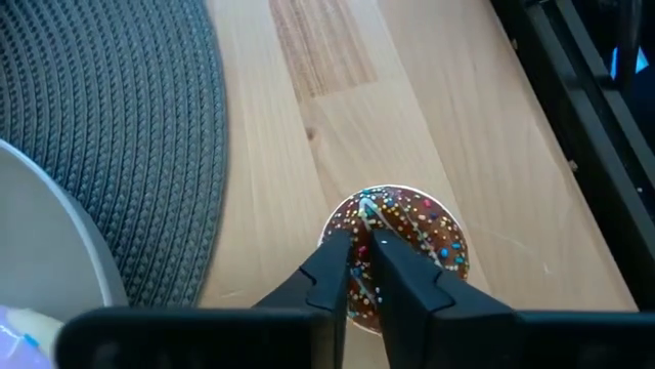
- the surface at [351, 74] z distance from camera: 5.4 in
- camera range to the surface at [576, 148]: 5.0 in
- the surface at [199, 129] distance from lens: 5.1 in
- sensor-to-surface at [163, 299] distance: 4.6 in
- closest between the surface at [244, 67] and the surface at [384, 244]: The surface at [384, 244]
- the surface at [363, 232] range from camera: 4.0 in
- dist the surface at [351, 74] to the surface at [576, 148]: 3.7 in
- estimated 3D distance, the surface at [163, 299] to the surface at [384, 244]: 3.2 in
